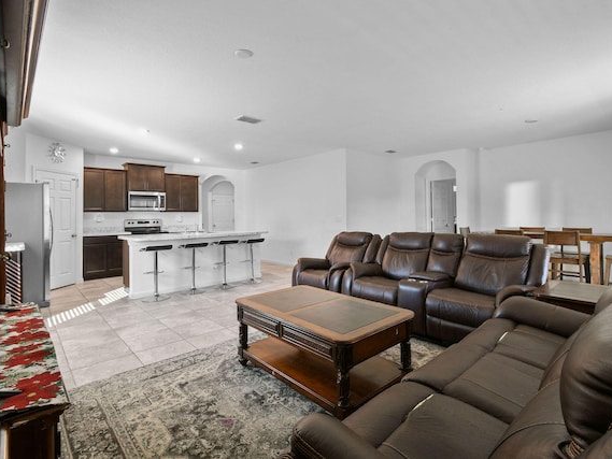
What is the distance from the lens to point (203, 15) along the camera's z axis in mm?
2348

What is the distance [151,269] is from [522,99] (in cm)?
572

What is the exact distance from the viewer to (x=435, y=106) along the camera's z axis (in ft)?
14.1

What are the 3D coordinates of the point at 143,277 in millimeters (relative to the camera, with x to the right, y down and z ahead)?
(-2501, 748, 5113)

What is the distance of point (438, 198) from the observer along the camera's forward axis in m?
8.33

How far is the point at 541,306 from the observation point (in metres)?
2.15

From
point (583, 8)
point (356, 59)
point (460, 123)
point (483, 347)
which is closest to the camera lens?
point (483, 347)

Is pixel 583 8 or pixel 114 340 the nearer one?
pixel 583 8

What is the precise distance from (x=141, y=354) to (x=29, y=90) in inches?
88.5

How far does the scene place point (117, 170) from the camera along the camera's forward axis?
7122 mm

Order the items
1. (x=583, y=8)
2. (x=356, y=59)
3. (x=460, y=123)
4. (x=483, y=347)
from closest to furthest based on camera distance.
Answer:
1. (x=483, y=347)
2. (x=583, y=8)
3. (x=356, y=59)
4. (x=460, y=123)

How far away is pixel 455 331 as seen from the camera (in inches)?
111

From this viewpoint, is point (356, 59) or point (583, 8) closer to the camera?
point (583, 8)

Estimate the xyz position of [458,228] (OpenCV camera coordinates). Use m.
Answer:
(3.17, -0.02, 6.69)

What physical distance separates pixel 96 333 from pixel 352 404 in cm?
294

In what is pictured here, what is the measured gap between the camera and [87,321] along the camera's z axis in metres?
3.89

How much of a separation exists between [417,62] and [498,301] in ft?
7.41

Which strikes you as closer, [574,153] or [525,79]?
[525,79]

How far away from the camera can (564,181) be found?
19.9 ft

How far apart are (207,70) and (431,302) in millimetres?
3088

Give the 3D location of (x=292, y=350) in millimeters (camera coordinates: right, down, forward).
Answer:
(-111, 991, 2668)

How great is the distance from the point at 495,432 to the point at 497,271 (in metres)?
2.34

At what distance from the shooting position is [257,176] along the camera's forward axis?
9.25m
